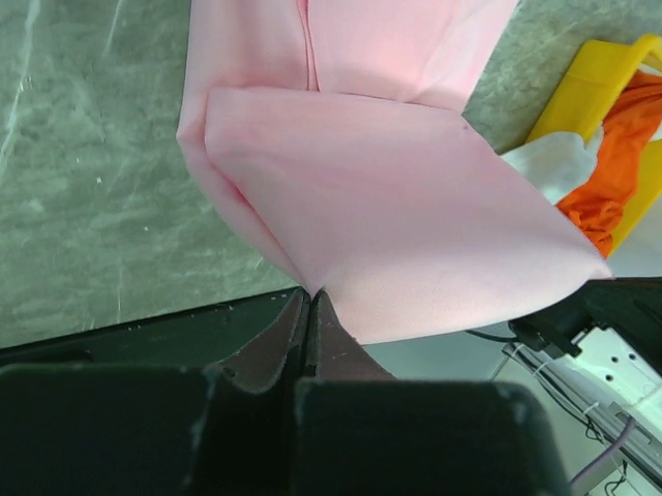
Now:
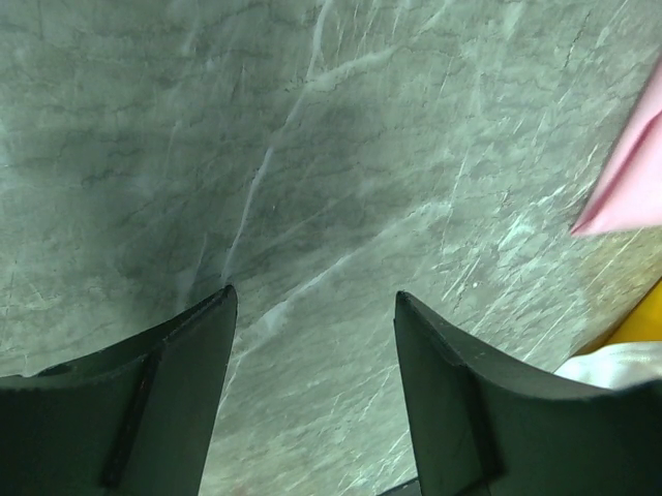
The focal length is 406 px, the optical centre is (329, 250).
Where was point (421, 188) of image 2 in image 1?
out of view
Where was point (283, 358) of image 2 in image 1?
out of view
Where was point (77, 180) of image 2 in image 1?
out of view
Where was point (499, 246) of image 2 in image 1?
out of view
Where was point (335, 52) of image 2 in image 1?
out of view
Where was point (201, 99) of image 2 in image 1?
out of view
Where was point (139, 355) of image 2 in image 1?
on the gripper
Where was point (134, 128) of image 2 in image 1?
out of view
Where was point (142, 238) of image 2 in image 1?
out of view
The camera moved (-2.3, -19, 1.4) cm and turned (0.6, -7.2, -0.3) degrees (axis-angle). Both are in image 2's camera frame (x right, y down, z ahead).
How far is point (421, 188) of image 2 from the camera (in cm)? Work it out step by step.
In image 1: out of view, so can't triangulate
Depth by eye ~ 16.5 cm
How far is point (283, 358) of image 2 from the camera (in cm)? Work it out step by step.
In image 1: out of view, so can't triangulate
Depth by eye ~ 18.9 cm
